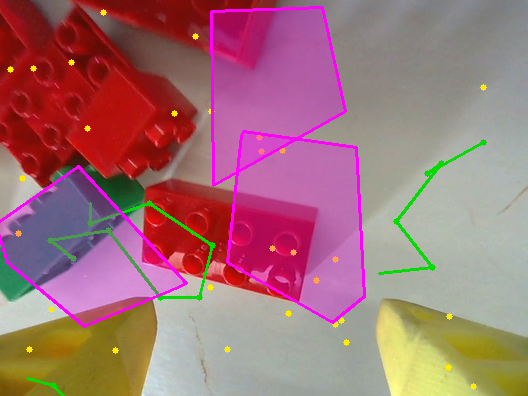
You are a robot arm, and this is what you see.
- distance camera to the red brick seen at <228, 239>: 0.115 m.
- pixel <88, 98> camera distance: 0.115 m.
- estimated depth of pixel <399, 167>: 0.117 m.
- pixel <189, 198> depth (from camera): 0.115 m.
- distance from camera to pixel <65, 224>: 0.116 m.
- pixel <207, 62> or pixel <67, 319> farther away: Pixel <207, 62>.
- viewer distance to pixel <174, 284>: 0.150 m.
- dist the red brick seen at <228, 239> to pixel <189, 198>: 0.020 m.
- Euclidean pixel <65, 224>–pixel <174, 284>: 0.055 m.
